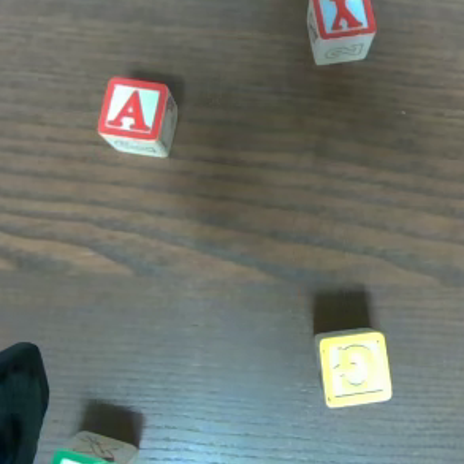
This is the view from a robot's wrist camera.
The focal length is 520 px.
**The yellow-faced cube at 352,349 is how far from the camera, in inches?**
I'd say 9.2 inches.

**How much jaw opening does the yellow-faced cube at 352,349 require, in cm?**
Approximately 3.0 centimeters.

